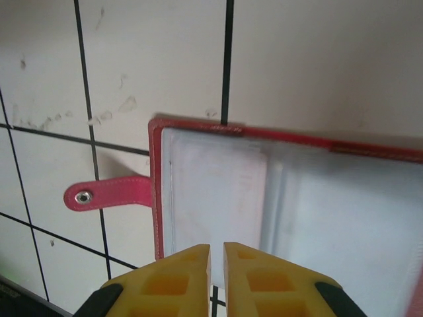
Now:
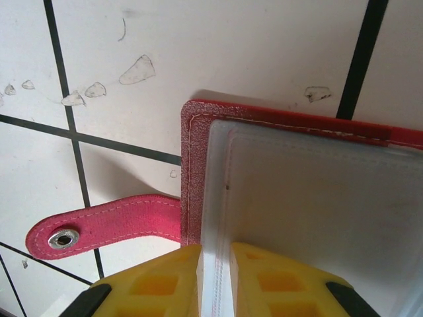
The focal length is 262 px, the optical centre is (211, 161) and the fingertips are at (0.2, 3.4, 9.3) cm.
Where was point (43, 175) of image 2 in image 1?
[73, 170]
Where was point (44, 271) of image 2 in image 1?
[66, 246]
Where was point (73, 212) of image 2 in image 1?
[89, 182]
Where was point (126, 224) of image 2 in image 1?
[120, 194]
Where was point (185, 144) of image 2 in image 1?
[150, 145]
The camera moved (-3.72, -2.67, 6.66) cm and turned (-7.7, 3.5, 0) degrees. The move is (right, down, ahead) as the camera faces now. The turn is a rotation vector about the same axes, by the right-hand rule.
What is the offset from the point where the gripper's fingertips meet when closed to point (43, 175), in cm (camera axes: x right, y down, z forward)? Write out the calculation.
Match in image 1: (73, 170)
Lens distortion: small
Without the rotation = (73, 170) rotated by (7.7, -3.5, 0) degrees = (51, 134)
Disparity in y = 134 − 175 = -41 px
Pixels from centre = 134 − 161 = -27 px
Depth = (focal length × move down − pixels from centre × move ahead) ÷ disparity = (262 × (-2.67) − (-27) × 6.66) ÷ (-41) = (-699.54 − (-179.82)) ÷ (-41) = -519.72 ÷ (-41) = 12.7 cm
Right of the camera = (x − centre x) × depth ÷ focal length = (43 − 211) × 12.7 ÷ 262 = -8.1 cm
Down from the camera = (y − centre y) × depth ÷ focal length = (175 − 161) × 12.7 ÷ 262 = 0.7 cm
From the fingertips = (right, down, depth) − fingertips = (-8.1, 0.7, 12.7) − (0.2, 3.4, 9.3) = (-8.3, -2.7, 3.4) cm
Is that point where the fingertips would close? no
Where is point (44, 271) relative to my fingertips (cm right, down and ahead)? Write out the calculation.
Match in image 1: (66, 246)
Lens distortion: small
Without the rotation = (66, 246) rotated by (7.7, -3.5, 0) degrees = (50, 211)
Disparity in y = 211 − 271 = -60 px
Pixels from centre = 211 − 161 = 50 px
Depth = (focal length × move down − pixels from centre × move ahead) ÷ disparity = (262 × (-2.67) − 50 × 6.66) ÷ (-60) = (-699.54 − 333) ÷ (-60) = -1032.54 ÷ (-60) = 17.2 cm
Right of the camera ≈ -11.1 cm
Down from the camera ≈ 7.3 cm
From the fingertips = (right, down, depth) − fingertips = (-11.1, 7.3, 17.2) − (0.2, 3.4, 9.3) = (-11.3, 3.9, 7.9) cm
Is that point where the fingertips would close? no
